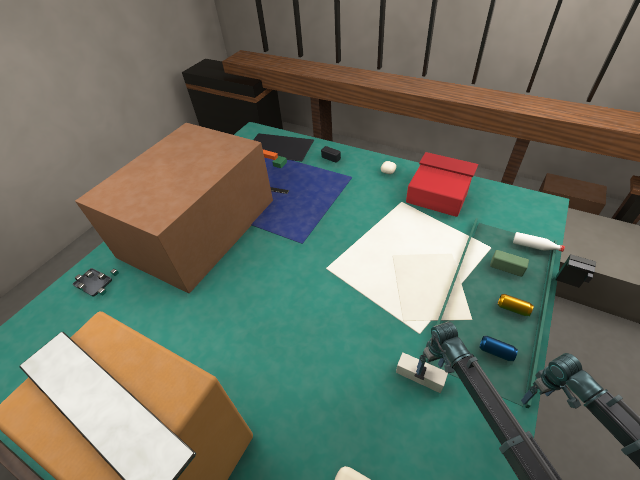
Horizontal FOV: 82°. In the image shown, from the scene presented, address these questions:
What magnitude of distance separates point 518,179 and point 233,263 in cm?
275.9

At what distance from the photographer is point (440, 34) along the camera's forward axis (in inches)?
115.31

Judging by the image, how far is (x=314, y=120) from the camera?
3214 mm

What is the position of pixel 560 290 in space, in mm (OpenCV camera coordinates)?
(1604, 337, 2476)

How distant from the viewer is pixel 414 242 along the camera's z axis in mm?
1943

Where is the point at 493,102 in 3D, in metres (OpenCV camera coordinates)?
(1.154, -0.914, 2.470)

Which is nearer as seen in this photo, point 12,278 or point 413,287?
point 413,287

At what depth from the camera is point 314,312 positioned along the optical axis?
66.92 inches

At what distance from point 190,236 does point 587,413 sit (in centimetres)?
228.0

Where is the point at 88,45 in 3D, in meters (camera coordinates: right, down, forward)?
(-1.752, -1.472, 2.810)

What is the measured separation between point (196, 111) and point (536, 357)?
11.392 ft

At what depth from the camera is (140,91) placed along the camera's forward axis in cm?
330.6

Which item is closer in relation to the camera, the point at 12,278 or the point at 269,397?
the point at 269,397

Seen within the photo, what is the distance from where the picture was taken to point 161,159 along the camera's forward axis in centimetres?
189.7

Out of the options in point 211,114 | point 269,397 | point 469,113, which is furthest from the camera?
point 211,114

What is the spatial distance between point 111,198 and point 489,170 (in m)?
3.15

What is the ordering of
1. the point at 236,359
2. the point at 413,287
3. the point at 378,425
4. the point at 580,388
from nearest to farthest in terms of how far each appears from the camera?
1. the point at 580,388
2. the point at 378,425
3. the point at 236,359
4. the point at 413,287

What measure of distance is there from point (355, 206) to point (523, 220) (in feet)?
2.99

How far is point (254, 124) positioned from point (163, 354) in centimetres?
221.3

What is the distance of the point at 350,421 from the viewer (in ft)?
4.50

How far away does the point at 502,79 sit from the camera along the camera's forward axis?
293.2cm

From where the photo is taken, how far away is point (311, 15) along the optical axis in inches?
130.98

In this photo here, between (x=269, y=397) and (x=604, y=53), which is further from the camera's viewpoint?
(x=604, y=53)
